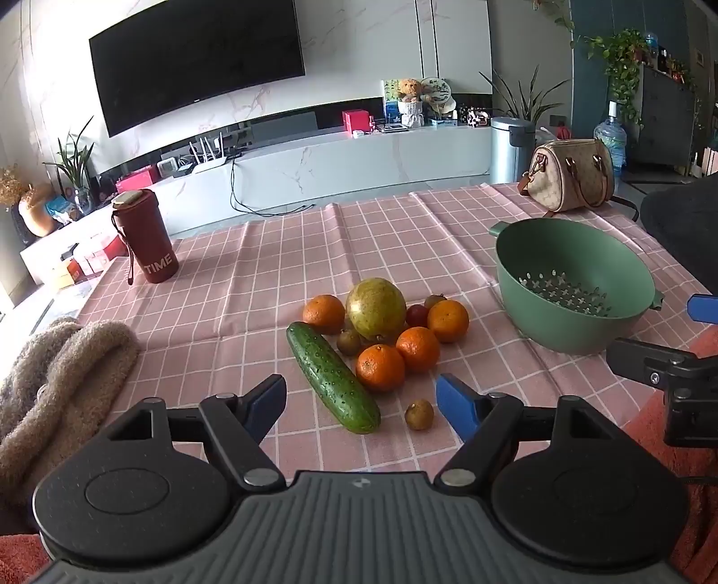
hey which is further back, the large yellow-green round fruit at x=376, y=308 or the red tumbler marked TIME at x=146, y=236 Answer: the red tumbler marked TIME
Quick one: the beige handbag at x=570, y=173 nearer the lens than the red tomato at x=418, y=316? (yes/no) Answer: no
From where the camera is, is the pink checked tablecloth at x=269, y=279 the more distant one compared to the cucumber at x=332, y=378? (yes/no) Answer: yes
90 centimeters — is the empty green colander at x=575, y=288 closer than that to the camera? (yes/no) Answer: yes
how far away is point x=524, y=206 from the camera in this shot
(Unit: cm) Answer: ~57.7 centimeters
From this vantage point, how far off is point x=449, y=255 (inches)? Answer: ~18.5 inches
